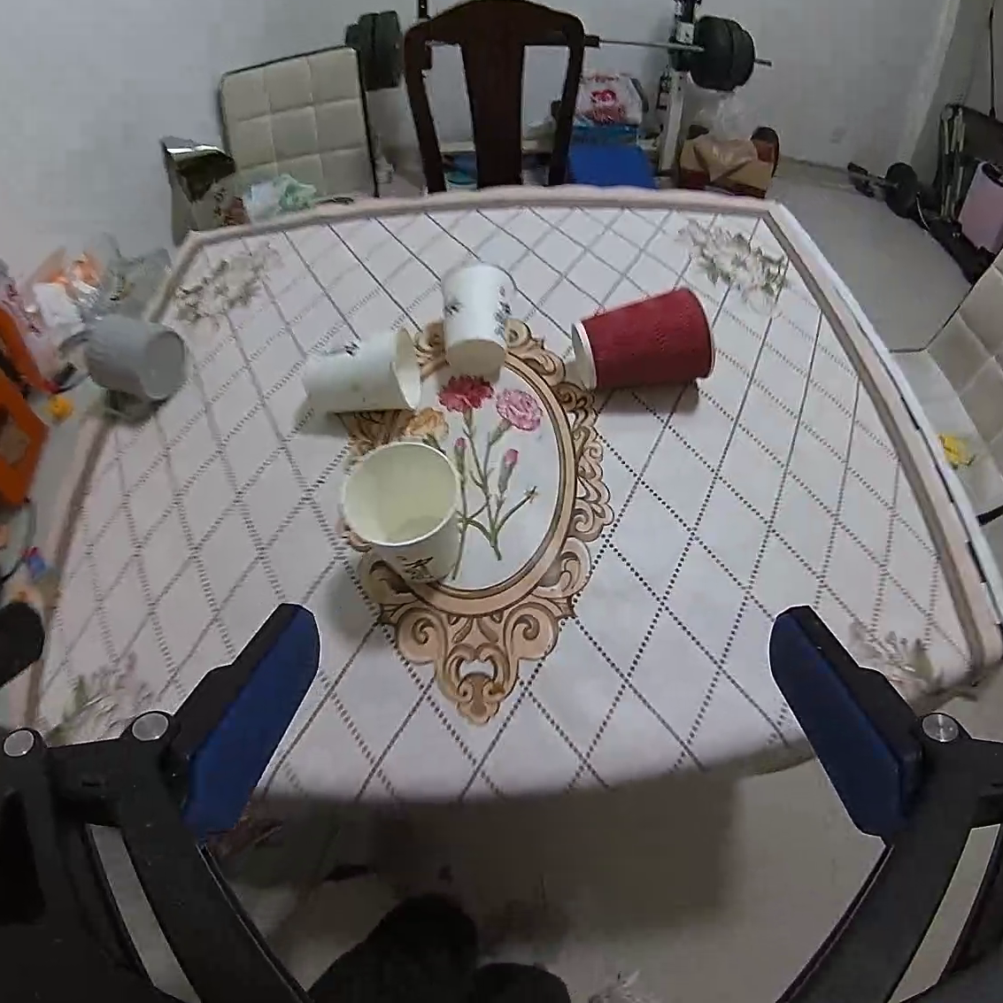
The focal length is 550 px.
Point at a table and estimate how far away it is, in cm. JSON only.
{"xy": [724, 559], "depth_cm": 41.0}
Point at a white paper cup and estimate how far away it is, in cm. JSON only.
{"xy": [405, 507], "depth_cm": 33.9}
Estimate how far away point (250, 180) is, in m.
1.244
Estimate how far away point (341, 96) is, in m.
1.146
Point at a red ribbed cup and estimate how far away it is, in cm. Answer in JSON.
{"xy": [646, 340], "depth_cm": 45.2}
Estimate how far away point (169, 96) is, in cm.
84.2
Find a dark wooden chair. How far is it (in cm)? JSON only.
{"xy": [494, 99], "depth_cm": 111.7}
